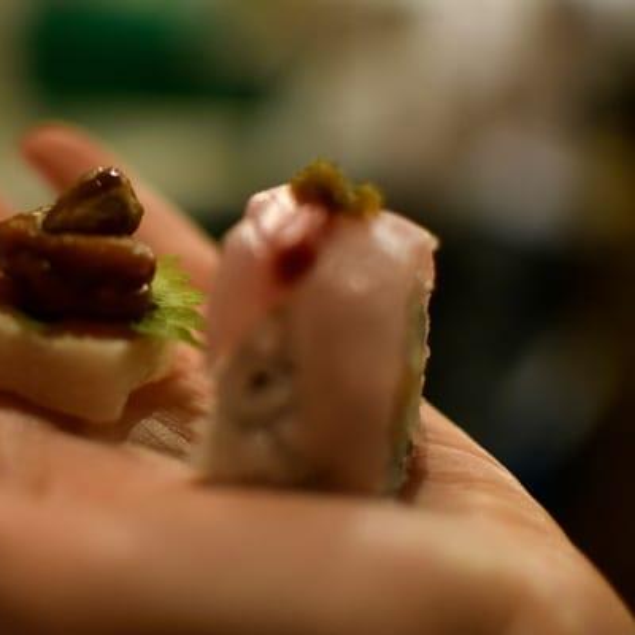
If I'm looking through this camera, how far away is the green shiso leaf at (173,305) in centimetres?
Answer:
26.9 cm
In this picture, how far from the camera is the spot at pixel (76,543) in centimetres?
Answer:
20.1 cm
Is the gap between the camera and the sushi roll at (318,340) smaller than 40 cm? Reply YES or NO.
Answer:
YES
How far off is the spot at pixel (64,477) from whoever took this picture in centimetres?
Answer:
22.1 cm
